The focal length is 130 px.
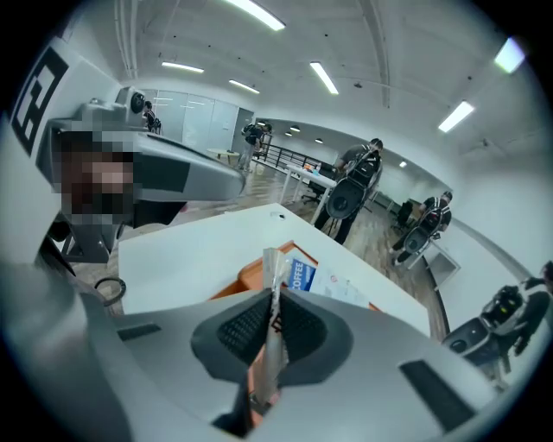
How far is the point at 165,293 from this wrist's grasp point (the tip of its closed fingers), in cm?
21.8

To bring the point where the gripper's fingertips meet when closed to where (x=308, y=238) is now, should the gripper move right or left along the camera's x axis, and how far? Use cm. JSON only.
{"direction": "right", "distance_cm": 11.4}

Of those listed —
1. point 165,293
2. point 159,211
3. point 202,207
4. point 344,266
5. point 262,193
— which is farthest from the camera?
point 262,193

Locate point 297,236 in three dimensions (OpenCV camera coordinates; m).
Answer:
(0.067, 0.041, 0.436)

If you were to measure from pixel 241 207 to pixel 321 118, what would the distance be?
405.7 centimetres

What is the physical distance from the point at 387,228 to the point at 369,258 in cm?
266.7

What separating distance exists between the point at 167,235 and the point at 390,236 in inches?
167.48

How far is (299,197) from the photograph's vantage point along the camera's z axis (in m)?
3.100

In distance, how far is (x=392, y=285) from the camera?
0.347 metres

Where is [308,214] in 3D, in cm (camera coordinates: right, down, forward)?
(58.0, -17.7, 240.3)

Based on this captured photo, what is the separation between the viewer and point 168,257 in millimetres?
228

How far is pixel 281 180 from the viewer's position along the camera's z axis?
402.3cm

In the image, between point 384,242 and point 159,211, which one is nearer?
point 159,211

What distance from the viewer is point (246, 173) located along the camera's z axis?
3.682 m

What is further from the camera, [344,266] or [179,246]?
[344,266]

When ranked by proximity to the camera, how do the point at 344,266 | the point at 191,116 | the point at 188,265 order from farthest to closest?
the point at 191,116 → the point at 344,266 → the point at 188,265

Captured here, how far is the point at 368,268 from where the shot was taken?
38.8 cm

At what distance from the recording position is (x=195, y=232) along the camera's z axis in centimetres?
31.2

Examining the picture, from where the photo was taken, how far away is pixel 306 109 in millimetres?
3616

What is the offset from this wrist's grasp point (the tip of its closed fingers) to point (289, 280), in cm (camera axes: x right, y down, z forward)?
(2.3, 2.7, 6.9)

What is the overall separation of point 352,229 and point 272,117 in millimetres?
5214

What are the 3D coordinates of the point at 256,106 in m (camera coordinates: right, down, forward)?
(-0.962, -5.208, 4.587)

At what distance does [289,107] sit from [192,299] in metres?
5.852

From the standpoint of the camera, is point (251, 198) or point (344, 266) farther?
point (251, 198)

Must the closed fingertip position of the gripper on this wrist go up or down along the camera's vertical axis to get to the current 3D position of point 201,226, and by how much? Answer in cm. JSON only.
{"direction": "up", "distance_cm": 4.6}

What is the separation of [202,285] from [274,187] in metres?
3.209

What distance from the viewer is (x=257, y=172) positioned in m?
4.102
